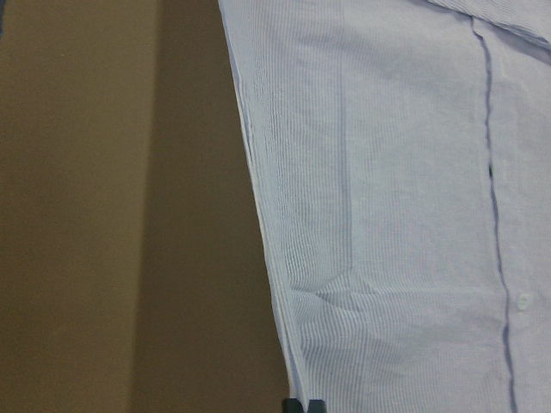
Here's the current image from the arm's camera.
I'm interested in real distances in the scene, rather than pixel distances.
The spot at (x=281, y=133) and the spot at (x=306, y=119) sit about 2.4 centimeters from each other.
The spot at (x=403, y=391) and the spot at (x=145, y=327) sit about 16.6 centimeters from each other.
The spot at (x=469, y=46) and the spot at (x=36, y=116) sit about 34.0 centimeters from each other.
